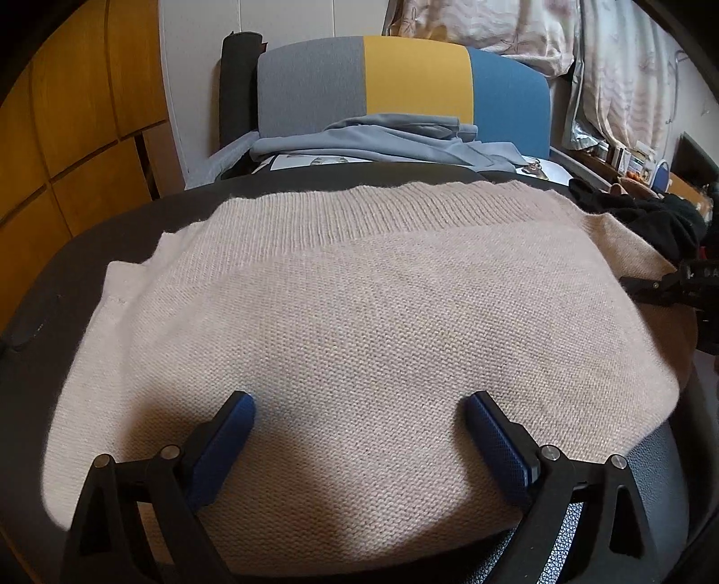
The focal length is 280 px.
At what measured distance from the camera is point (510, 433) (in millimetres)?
74

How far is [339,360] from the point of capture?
0.115 m

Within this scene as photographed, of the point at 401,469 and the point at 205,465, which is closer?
the point at 205,465

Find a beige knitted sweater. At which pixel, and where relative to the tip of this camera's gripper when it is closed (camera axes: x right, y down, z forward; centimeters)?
[359,323], offset (0.1, -3.0, -0.5)

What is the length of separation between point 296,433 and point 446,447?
57mm

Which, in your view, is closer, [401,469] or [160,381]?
[401,469]

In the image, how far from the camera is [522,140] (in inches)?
29.67

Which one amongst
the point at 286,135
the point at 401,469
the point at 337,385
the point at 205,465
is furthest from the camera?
the point at 286,135

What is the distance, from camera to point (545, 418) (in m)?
0.090

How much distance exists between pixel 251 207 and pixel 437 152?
24.75 inches

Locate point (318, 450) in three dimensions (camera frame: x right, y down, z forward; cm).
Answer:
(-1.5, 5.0, 9.2)

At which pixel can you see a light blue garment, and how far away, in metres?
(382,140), 0.642 metres

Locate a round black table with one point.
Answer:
[113, 224]

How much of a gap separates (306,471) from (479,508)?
2.49 inches

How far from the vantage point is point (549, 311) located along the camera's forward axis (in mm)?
122

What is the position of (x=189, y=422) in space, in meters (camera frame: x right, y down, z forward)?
(-0.074, 0.047, 0.097)

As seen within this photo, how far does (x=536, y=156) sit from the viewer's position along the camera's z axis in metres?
0.783

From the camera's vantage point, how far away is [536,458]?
0.199 feet

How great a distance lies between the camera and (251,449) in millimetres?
92

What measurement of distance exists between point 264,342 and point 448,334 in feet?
0.278
